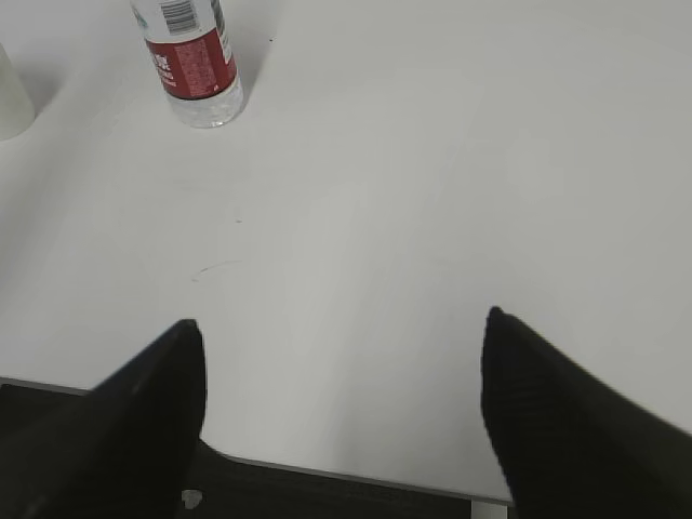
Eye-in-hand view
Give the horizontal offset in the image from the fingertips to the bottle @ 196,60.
10.3 centimeters left
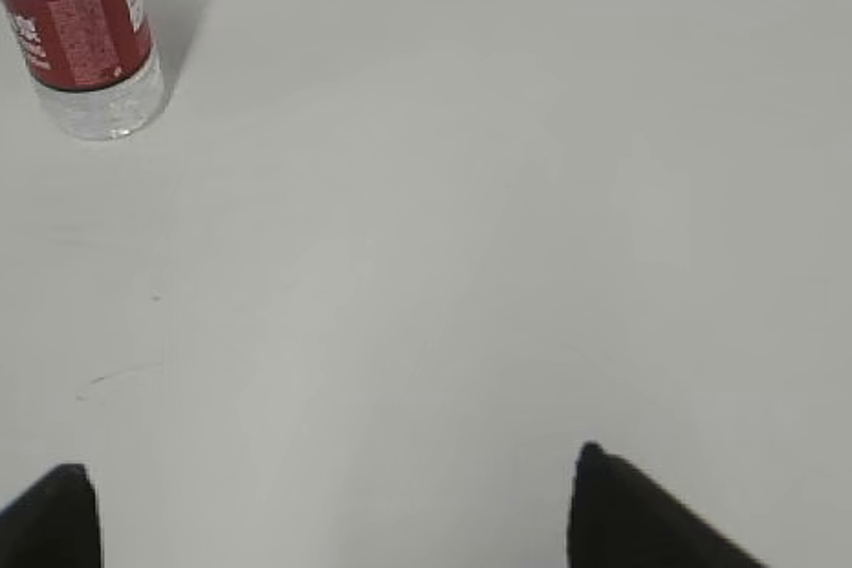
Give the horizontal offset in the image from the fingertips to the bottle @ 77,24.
10.6 centimeters left
